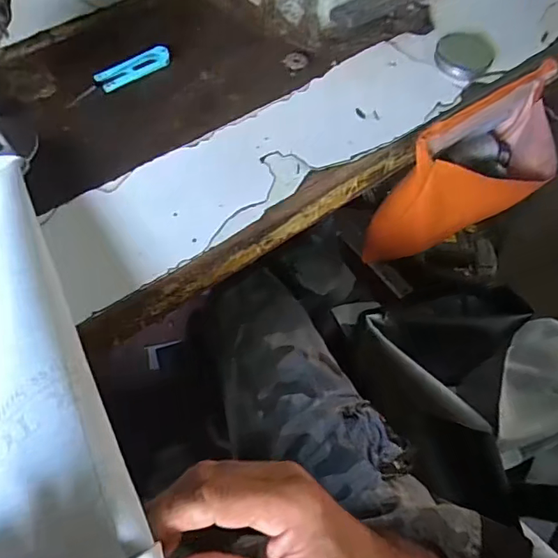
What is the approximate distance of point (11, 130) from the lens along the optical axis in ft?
1.352

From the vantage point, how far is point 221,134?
0.427 m

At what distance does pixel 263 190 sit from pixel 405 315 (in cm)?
81.0

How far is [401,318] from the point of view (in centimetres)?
113.9

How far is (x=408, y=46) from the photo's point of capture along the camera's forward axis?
19.42 inches

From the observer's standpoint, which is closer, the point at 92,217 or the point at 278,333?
the point at 92,217

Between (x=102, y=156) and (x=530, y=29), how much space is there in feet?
1.516

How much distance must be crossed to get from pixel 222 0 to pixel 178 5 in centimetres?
4.5

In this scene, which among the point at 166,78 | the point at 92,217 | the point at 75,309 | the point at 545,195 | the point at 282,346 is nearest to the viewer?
the point at 75,309

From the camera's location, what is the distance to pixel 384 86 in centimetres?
47.2

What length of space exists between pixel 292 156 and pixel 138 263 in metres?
0.156

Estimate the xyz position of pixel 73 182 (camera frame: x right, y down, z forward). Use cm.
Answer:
(-16.0, -7.5, 39.3)

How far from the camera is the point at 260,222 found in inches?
15.38

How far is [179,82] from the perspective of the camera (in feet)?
1.499

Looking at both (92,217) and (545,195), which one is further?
(545,195)

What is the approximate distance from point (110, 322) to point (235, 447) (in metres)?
0.251

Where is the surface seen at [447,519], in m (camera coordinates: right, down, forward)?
(0.153, 0.217, 0.454)

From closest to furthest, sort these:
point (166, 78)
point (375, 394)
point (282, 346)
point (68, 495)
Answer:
point (68, 495)
point (166, 78)
point (282, 346)
point (375, 394)

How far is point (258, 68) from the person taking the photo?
47.5 centimetres

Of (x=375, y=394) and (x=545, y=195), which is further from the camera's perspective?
(x=545, y=195)

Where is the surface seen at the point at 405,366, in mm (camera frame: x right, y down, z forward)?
(215, 149, 860)

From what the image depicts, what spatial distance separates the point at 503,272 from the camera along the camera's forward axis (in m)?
1.299

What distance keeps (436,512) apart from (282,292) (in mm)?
261
